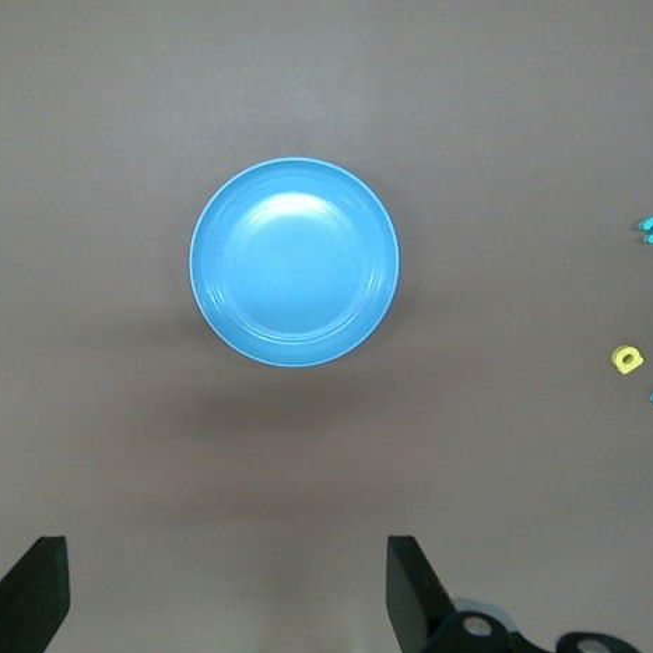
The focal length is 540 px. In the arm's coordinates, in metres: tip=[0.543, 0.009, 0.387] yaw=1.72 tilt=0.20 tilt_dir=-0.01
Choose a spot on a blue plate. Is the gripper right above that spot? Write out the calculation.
Blue plate: at (294, 260)
Where the gripper would land: (264, 295)
Gap right in the picture ≈ 0.028 m
Gap up in the picture ≈ 0.033 m
Picture right, in the arm's axes = (cos(yaw), sin(yaw)) = (cos(1.72), sin(1.72)) = (-0.149, 0.989)
Picture up, in the arm's axes = (-sin(yaw), cos(yaw)) = (-0.989, -0.149)
Move = gap right * picture right + gap up * picture up = 0.028 * (-0.149, 0.989) + 0.033 * (-0.989, -0.149) = (-0.037, 0.023) m
Goal = tip + move = (0.543, 0.009) + (-0.037, 0.023) = (0.506, 0.032) m
Length of the move = sqrt((-0.037)^2 + 0.023^2) = 0.044 m
Lined up (within 0.02 m)? 0.044 >= 0.02, so no
